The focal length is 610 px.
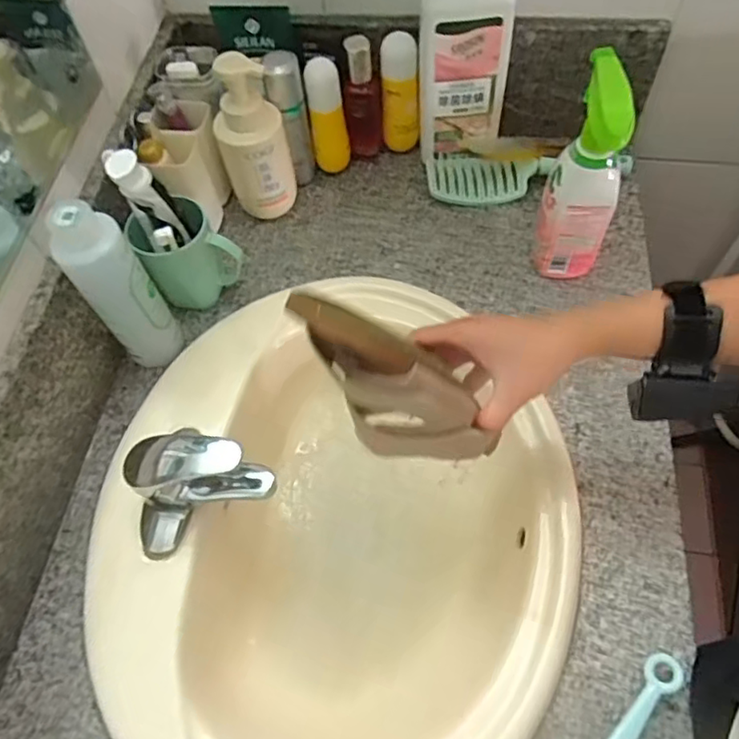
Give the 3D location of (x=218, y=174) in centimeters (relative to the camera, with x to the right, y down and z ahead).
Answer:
(-18.2, -23.5, 73.2)

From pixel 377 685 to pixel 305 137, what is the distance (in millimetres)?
618

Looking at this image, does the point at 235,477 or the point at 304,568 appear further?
the point at 304,568

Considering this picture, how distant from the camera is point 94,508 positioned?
60.1 centimetres

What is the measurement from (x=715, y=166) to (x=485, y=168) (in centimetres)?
33.9

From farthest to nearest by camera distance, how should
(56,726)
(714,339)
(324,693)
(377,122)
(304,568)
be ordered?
(377,122), (304,568), (324,693), (56,726), (714,339)

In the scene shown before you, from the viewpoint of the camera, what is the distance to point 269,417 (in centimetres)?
75.8

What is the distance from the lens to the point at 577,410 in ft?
2.045

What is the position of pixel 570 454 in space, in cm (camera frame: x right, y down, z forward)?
(19.9, 8.4, 60.0)

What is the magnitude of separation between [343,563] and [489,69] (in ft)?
1.867

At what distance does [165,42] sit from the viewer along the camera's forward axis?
705 millimetres

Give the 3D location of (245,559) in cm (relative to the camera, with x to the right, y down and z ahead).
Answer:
(-13.1, 20.1, 64.3)

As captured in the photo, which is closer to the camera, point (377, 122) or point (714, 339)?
point (714, 339)

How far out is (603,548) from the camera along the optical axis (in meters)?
0.555

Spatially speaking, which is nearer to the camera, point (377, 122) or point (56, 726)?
point (56, 726)

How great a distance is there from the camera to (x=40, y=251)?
0.556 metres

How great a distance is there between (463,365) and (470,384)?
0.022m

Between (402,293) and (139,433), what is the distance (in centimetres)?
32.3

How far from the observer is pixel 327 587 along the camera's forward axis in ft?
2.112

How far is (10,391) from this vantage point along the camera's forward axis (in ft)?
1.668

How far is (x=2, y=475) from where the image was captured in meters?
0.507

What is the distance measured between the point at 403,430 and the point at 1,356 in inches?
13.82

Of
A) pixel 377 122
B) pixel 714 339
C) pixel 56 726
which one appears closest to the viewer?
pixel 714 339
